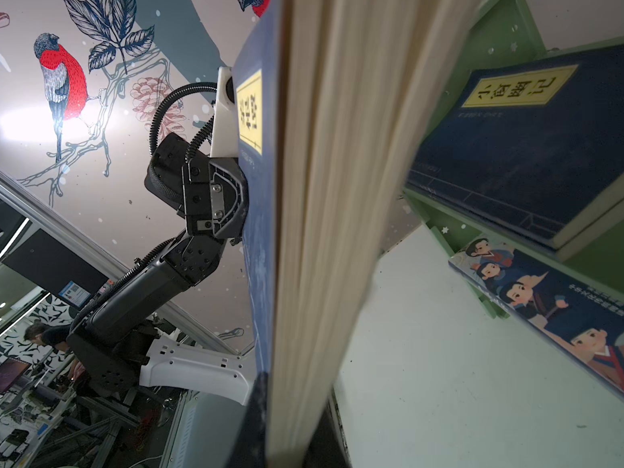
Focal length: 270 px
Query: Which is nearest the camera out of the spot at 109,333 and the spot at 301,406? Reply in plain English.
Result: Between the spot at 109,333 and the spot at 301,406, the lens is nearest to the spot at 301,406.
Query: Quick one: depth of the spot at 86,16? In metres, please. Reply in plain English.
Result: The spot at 86,16 has a depth from the camera of 0.494 m.
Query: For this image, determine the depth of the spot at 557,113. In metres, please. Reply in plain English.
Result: The z-distance from the camera to the spot at 557,113 is 0.205 m.
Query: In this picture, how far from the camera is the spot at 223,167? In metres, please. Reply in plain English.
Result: The depth of the spot at 223,167 is 0.215 m.
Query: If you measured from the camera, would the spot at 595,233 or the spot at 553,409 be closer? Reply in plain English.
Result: Of the spot at 595,233 and the spot at 553,409, nearest the camera position is the spot at 595,233.
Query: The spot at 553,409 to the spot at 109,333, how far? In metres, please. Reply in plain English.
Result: The vector from the spot at 553,409 to the spot at 109,333 has a length of 0.572 m.
